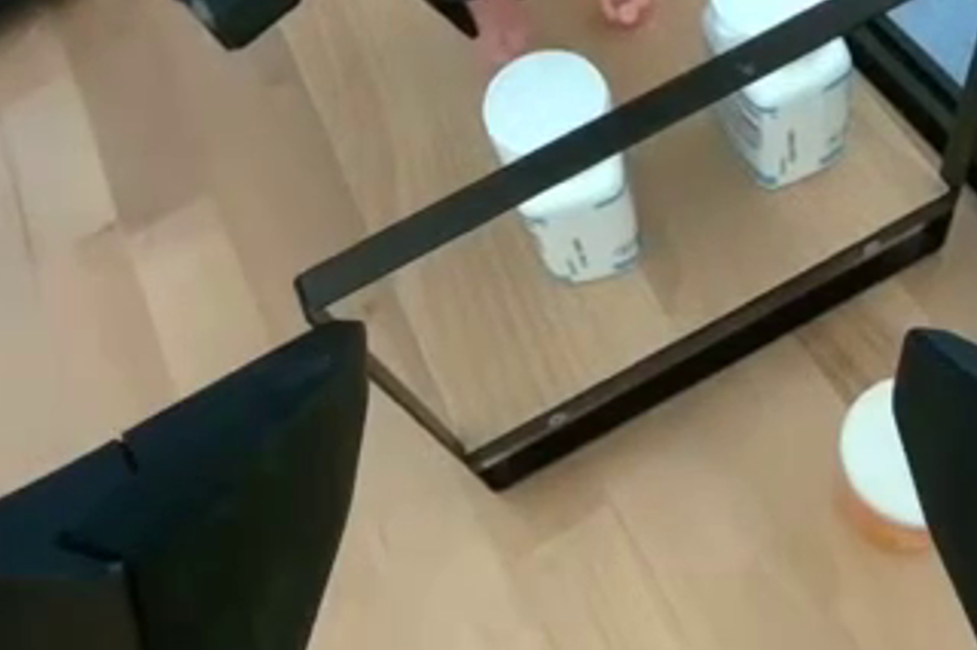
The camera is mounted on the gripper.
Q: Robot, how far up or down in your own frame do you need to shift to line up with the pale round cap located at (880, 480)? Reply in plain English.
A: Shift 122 mm down to line up.
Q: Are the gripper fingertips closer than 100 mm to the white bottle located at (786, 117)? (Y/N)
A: N
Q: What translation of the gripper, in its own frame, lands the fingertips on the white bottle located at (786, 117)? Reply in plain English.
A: You'd move 69 mm right, 29 mm down and 223 mm forward.
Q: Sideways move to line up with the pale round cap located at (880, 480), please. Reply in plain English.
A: It comes to 89 mm right.
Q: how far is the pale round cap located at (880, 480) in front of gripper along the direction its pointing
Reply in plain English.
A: I'd say 152 mm.
